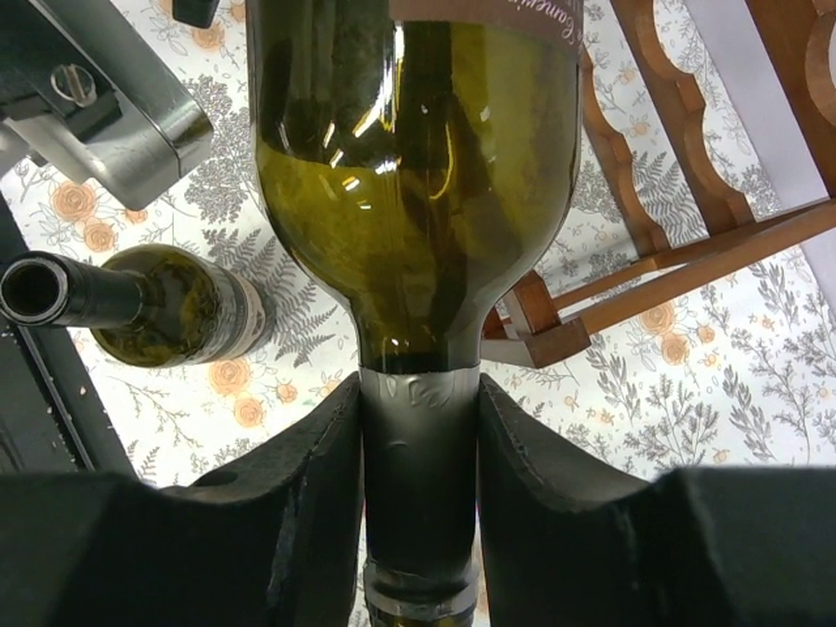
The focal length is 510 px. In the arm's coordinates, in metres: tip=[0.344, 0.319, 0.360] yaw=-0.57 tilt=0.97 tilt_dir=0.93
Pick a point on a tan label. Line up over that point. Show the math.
Tan label: at (564, 29)
Spot straight below the gripper: (417, 385)
Offset right in the picture ≈ 0.024 m
Offset up in the picture ≈ 0.071 m
Picture right, in the arm's axes = (cos(yaw), sin(yaw)) = (cos(-0.57), sin(-0.57)) = (0.842, -0.540)
Picture up, in the arm's axes = (-sin(yaw), cos(yaw)) = (0.540, 0.842)
Move = offset right × picture right + offset up × picture up = 0.024 × (0.842, -0.540) + 0.071 × (0.540, 0.842) = (0.059, 0.047) m
New position = tip + move = (0.344, 0.319) + (0.059, 0.047) = (0.403, 0.366) m
Distance to move = √(0.059² + 0.047²) = 0.075 m
Lined up to begin with (within 0.02 m)? 0.075 ≥ 0.02, so no
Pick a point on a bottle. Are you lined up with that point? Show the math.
Bottle: at (161, 307)
Spot straight below the gripper: (417, 385)
Offset right in the picture ≈ -0.123 m
Offset up in the picture ≈ 0.036 m
Picture right, in the arm's axes = (cos(yaw), sin(yaw)) = (cos(-0.57), sin(-0.57)) = (0.842, -0.540)
Picture up, in the arm's axes = (-sin(yaw), cos(yaw)) = (0.540, 0.842)
Move = offset right × picture right + offset up × picture up = -0.123 × (0.842, -0.540) + 0.036 × (0.540, 0.842) = (-0.084, 0.097) m
New position = tip + move = (0.344, 0.319) + (-0.084, 0.097) = (0.260, 0.416) m
Distance to move = √((-0.084)² + 0.097²) = 0.128 m
Lined up (within 0.02 m)? 0.128 ≥ 0.02, so no
